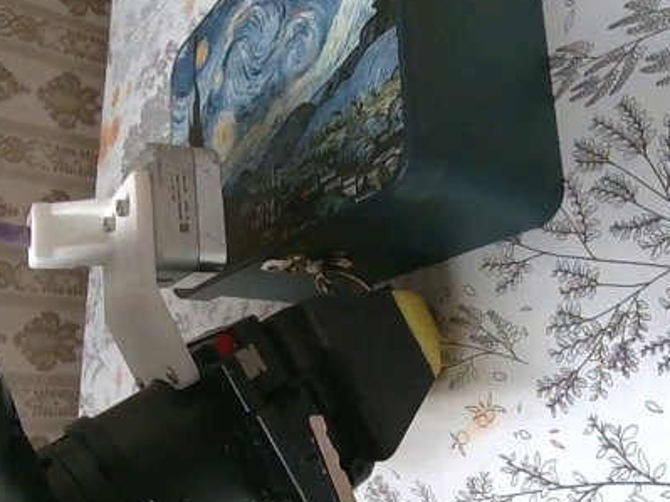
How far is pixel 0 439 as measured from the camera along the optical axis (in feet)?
0.40

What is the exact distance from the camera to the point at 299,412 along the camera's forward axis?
192 mm

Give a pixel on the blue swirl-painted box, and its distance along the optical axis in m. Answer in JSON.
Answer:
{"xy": [469, 93], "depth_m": 0.206}

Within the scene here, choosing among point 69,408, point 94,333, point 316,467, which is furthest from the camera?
point 69,408

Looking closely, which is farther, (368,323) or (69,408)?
(69,408)

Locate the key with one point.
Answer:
(340, 475)

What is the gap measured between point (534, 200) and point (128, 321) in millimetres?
137

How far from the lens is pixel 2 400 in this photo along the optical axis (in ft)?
0.41

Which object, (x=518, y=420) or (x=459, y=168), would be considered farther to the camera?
(x=518, y=420)

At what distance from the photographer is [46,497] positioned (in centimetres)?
14.6

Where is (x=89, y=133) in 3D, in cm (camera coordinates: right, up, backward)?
(-29.3, 13.9, -81.7)

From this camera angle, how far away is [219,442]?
19.9 cm

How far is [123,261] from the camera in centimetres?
20.7

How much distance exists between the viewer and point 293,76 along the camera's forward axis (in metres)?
0.24

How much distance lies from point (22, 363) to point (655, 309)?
717mm

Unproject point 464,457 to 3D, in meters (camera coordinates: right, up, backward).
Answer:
(0.050, -0.080, -0.247)

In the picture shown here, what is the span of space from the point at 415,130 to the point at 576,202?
7.2 cm

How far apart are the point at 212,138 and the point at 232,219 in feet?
0.15

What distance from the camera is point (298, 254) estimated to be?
0.24 meters
